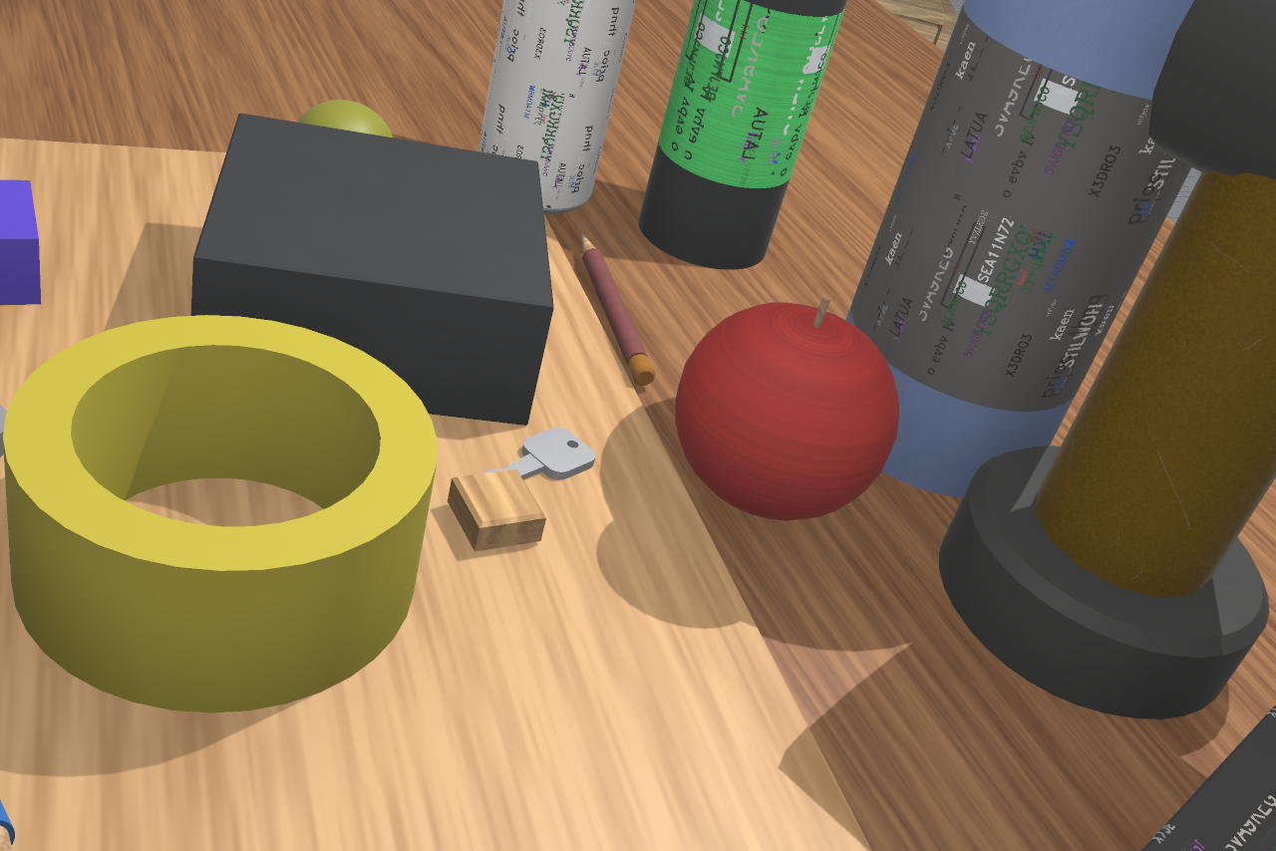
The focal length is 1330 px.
**Question:** How far is the pen at (617, 315) from where the picture was taken?
**Answer:** 0.513 metres

**Question:** I want to know how far the box at (387, 257) is from the block at (495, 509).
**Answer:** 0.092 metres

**Question:** What's the depth to the block at (495, 509)?
**Answer:** 0.397 metres

**Question:** How far does the camera sit from the box at (387, 257)?
**Answer:** 0.427 metres

**Question:** Along the viewing direction, how far away is the key at (553, 455)?
**Answer:** 0.439 metres

**Question:** How far does the camera sit from point (139, 456)?
**Answer:** 0.378 metres

